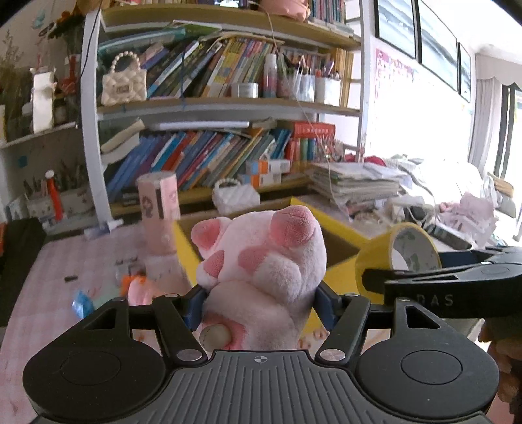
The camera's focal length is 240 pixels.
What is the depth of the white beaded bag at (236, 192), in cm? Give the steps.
Actual span ≈ 13.1 cm
Edge pixels: (212, 201), (253, 187)
Span in the image = √((253 - 212)² + (201 - 187)²) = 43 px
Distance = focal length · actual span / span in the image = 240 · 13.1 / 43 = 73.1 cm
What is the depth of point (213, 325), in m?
0.106
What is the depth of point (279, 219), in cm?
11.7
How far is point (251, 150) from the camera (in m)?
0.805
